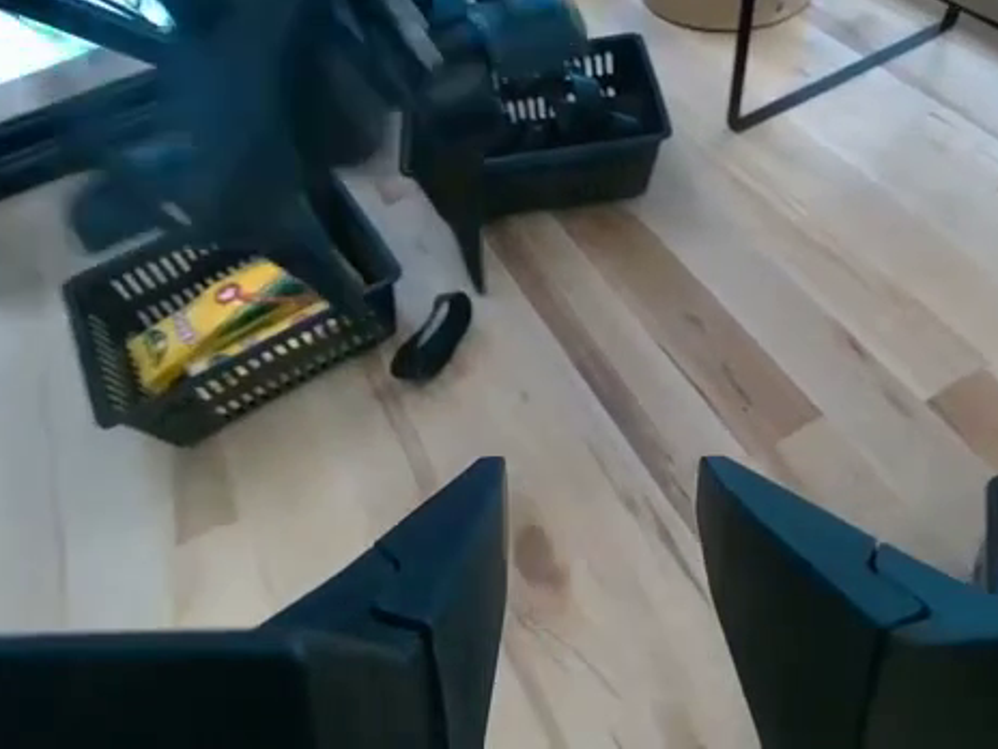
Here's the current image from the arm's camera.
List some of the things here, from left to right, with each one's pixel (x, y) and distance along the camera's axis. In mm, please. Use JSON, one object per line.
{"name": "yellow crayon box", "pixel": [257, 293], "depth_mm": 372}
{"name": "black plastic basket", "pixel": [555, 175], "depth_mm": 406}

